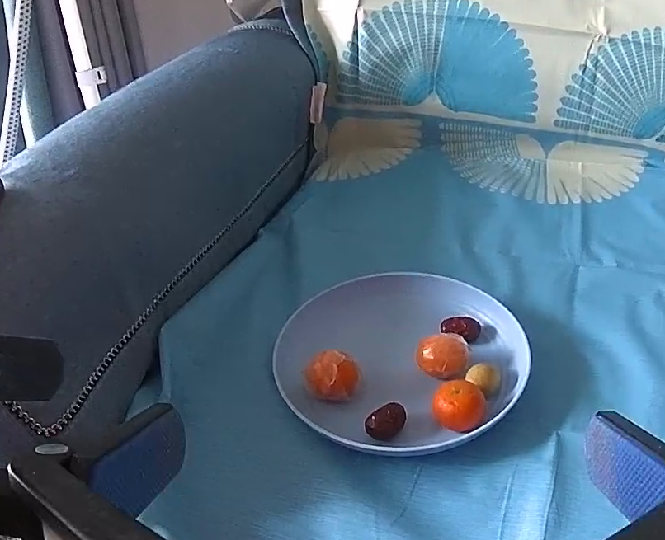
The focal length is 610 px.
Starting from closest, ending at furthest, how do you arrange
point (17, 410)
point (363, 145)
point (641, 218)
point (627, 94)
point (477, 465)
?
point (17, 410), point (477, 465), point (641, 218), point (627, 94), point (363, 145)

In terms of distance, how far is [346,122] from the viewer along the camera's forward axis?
2.751ft

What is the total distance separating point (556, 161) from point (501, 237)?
183mm

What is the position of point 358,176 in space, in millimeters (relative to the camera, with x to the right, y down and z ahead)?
(32, -120, 783)

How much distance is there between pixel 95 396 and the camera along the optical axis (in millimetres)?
432

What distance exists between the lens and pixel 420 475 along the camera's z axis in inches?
15.96

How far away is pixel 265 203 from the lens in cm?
71.3

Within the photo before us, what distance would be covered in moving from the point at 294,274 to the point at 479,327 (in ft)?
0.650

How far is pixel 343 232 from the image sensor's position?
670 millimetres

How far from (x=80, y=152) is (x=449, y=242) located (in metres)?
0.377

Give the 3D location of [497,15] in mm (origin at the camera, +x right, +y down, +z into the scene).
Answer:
(203, -324, 716)

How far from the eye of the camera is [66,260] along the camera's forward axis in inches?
17.39

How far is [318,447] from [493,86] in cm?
53.2

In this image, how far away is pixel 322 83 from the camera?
31.84 inches

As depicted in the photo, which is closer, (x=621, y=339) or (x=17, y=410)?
(x=17, y=410)

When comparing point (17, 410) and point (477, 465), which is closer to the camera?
point (17, 410)

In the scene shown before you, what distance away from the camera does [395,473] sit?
0.409m

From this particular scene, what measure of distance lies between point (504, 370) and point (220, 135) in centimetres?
38.0

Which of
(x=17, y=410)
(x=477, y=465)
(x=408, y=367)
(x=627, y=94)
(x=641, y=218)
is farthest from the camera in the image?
(x=627, y=94)

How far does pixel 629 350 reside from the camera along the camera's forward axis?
0.480 meters

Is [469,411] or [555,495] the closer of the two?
[555,495]

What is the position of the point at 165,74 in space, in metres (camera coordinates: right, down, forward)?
(-0.199, -0.227, 0.683)

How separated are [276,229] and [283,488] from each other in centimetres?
34.0
